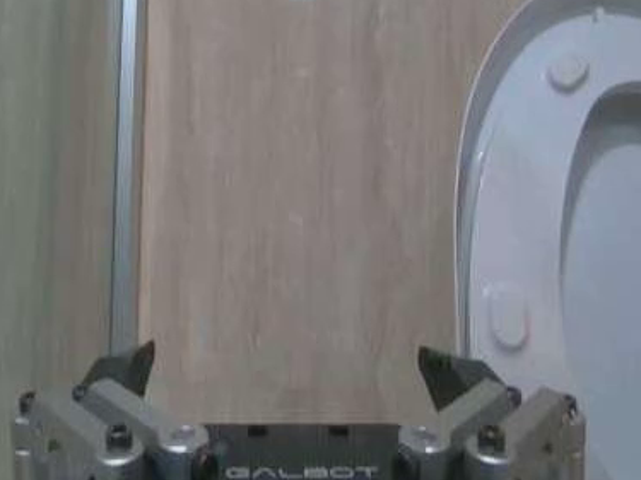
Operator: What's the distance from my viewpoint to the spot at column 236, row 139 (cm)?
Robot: Around 79.4 cm.
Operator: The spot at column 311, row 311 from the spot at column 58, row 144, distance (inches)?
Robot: roughly 14.5 in
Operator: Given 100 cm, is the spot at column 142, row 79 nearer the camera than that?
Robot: Yes.
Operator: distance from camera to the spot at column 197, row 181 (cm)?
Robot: Depth: 78.6 cm.
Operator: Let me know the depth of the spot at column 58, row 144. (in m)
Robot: Approximately 0.603 m.
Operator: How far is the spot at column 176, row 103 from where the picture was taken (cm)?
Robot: About 79.5 cm from the camera.
